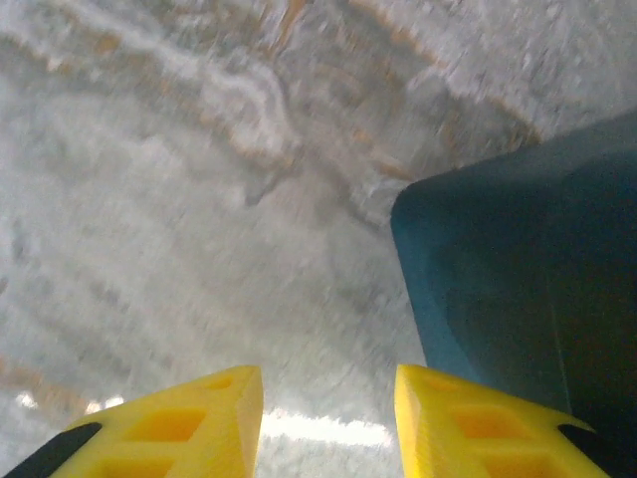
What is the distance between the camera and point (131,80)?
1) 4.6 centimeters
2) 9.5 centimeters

2

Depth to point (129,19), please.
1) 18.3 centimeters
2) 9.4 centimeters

2

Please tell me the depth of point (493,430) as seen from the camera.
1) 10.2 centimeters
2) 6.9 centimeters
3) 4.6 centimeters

2

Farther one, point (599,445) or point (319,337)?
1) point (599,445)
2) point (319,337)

2

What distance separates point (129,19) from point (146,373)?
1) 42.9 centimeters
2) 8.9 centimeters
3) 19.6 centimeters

2

